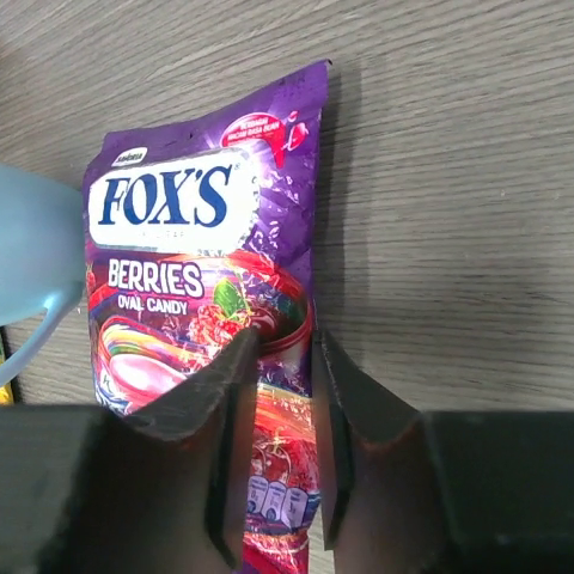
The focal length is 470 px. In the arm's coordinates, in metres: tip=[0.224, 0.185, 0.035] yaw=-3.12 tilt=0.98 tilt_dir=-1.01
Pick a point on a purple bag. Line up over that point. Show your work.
Purple bag: at (199, 206)
Where the gripper would land: (283, 342)
Error right in the picture ≈ -0.028 m
Error up in the picture ≈ 0.044 m
Picture right, in the arm's axes = (cos(yaw), sin(yaw)) = (cos(-3.12), sin(-3.12)) = (-1.000, -0.022)
Picture up, in the arm's axes = (-sin(yaw), cos(yaw)) = (0.022, -1.000)
Move = error right · picture right + error up · picture up = -0.028 · (-1.000, -0.022) + 0.044 · (0.022, -1.000) = (0.029, -0.043) m
New position = tip + move = (0.224, 0.185) + (0.029, -0.043) = (0.253, 0.142) m
Length of the move = √(0.029² + (-0.043)²) = 0.052 m
Lined up already (within 0.02 m)? 0.052 ≥ 0.02, so no
